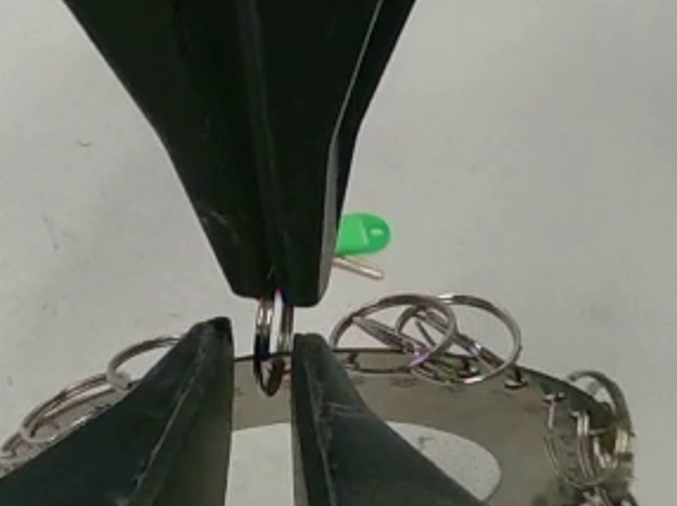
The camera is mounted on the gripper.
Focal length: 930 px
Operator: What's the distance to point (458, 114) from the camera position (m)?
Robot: It's roughly 0.478 metres from the lens.
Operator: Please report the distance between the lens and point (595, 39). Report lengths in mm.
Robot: Somewhere near 522 millimetres.
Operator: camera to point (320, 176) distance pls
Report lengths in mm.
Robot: About 121 millimetres.
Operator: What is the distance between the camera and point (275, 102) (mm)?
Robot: That's 110 millimetres.
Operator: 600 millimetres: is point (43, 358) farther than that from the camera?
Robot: Nope
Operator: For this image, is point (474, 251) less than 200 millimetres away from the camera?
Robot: Nope
